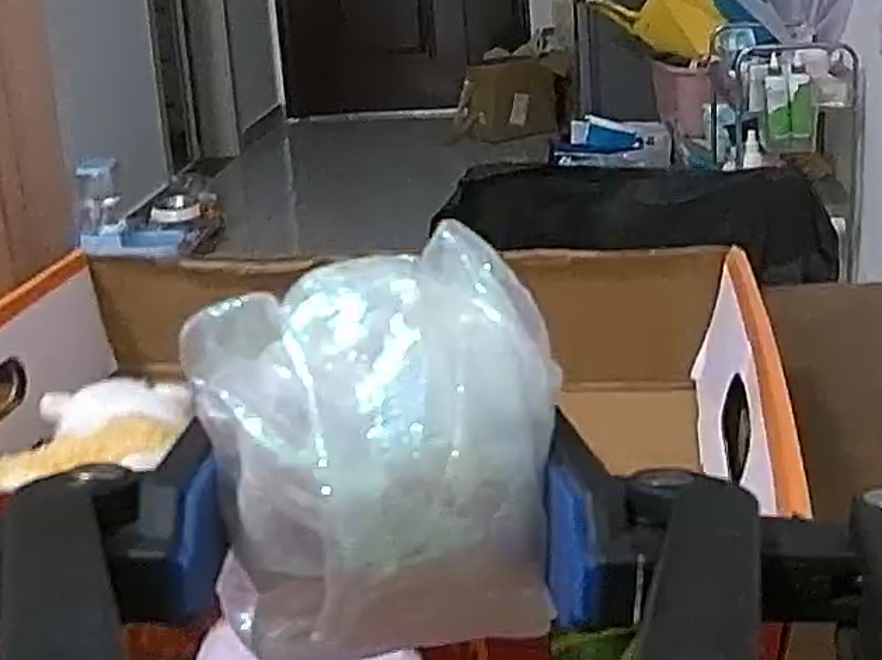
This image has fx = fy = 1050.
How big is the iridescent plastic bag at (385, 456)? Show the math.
Physical size ≈ 4.8 cm
Endpoints: (353, 260), (416, 645)
Size in pixels = √((416 - 353)² + (645 - 260)²) = 390 px
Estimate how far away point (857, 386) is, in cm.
45.2
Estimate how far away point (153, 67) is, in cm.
355.8
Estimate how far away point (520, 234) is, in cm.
127.8
